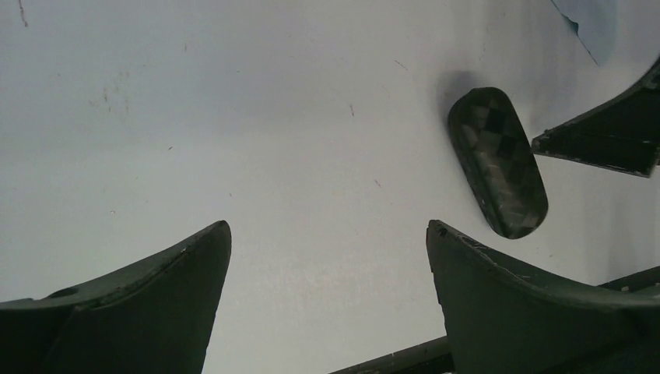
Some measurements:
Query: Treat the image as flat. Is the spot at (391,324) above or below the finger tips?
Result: Below
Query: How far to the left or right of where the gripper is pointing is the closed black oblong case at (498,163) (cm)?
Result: Right by 15.9 cm
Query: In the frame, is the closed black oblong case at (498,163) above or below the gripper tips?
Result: Above
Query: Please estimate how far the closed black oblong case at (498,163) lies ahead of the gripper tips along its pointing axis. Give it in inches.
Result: 5.4 in
